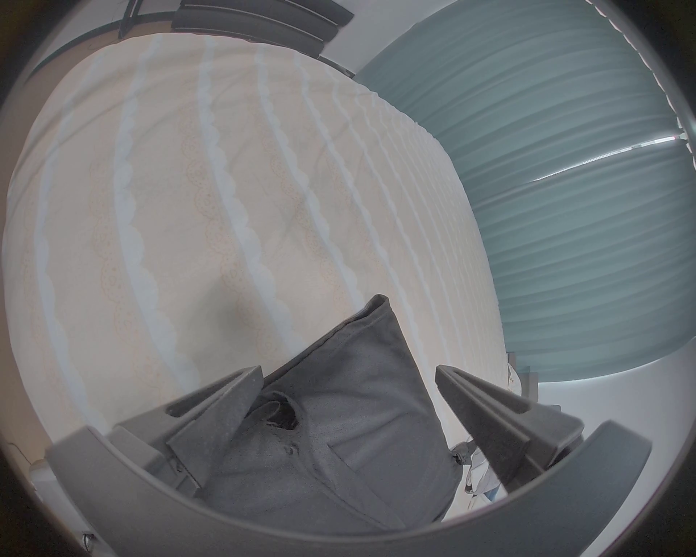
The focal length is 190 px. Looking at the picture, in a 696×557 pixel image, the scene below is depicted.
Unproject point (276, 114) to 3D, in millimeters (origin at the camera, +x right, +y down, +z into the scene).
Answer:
(-83, -195, 170)

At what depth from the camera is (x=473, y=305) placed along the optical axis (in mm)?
509

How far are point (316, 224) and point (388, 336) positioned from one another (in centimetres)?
14.3

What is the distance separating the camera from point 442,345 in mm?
309

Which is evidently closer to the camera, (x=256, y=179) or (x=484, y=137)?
(x=256, y=179)

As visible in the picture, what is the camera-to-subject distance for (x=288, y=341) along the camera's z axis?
0.14 m

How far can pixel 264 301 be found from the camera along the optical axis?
0.431 feet

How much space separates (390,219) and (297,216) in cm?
15.7

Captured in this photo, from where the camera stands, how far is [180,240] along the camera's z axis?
9.8cm

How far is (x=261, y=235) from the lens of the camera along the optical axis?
0.14m

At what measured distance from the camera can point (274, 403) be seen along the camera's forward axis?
0.359ft

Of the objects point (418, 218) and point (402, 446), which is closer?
point (402, 446)

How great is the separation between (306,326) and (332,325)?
0.03 metres

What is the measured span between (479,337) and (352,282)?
0.55 meters

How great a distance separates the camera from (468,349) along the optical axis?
412 mm

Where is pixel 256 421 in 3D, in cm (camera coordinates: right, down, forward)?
(-6.0, 9.4, 9.9)

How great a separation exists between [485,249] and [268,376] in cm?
155.5

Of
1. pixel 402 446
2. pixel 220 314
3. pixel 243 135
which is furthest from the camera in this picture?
pixel 402 446

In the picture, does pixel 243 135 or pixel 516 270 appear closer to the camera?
pixel 243 135

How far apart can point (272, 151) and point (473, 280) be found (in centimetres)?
66.7

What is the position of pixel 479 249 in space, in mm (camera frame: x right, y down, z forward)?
(630, -142, 780)

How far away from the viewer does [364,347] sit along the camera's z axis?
0.18 m

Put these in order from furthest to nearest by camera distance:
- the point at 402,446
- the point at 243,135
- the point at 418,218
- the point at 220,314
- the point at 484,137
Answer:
the point at 484,137, the point at 418,218, the point at 402,446, the point at 243,135, the point at 220,314
